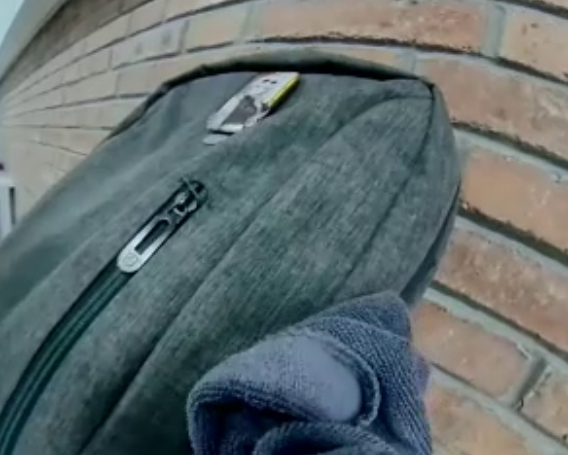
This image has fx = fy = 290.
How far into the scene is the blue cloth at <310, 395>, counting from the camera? 3.0 inches
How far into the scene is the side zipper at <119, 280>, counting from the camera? 4.0 inches
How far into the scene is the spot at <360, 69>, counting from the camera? 7.4 inches
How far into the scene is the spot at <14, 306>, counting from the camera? 4.5 inches
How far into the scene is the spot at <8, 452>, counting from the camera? 2.5 inches
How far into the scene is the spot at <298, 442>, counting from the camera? 2.6 inches
